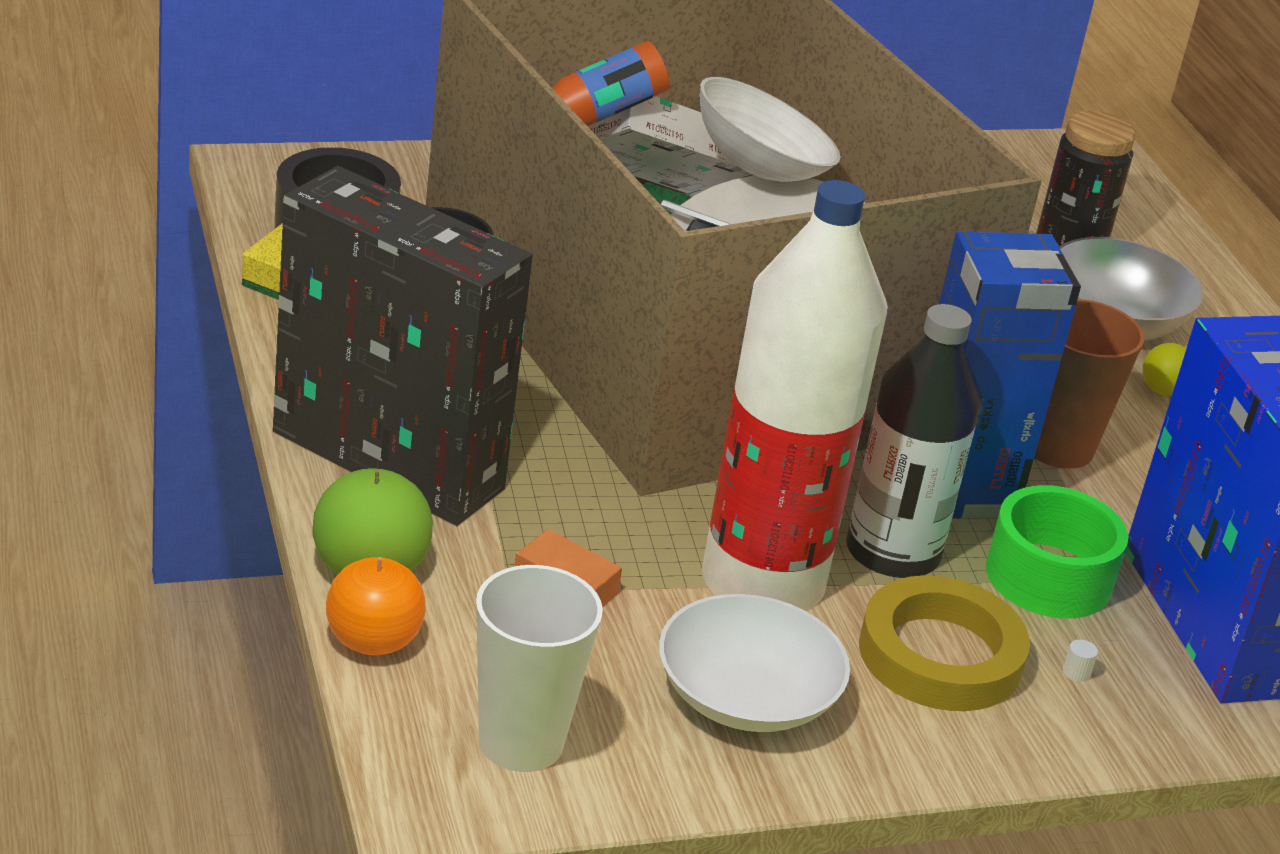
Q1. depth from camera for the point at (1010, 138)
Report lengths in feet. Roughly is fine.
A1. 7 ft.

Q2. How far is the point at (794, 558) from me, looking through this camera (feet)? Roughly is fine.
A2. 5 ft.

Q3. Which has the larger depth value, the point at (765, 458) or the bowl at (766, 127)?
A3. The bowl at (766, 127).

Q4. Is the point at (754, 748) located more distant from the camera compared to the cup at (1088, 383)? Return a boolean.
A4. False

Q5. Would you say the point at (878, 560) lies more than 10 ft from where the camera is? Return a boolean.
A5. False

Q6. Estimate depth: the point at (178, 741). Report lengths in feet. Roughly is fine.
A6. 8 ft.

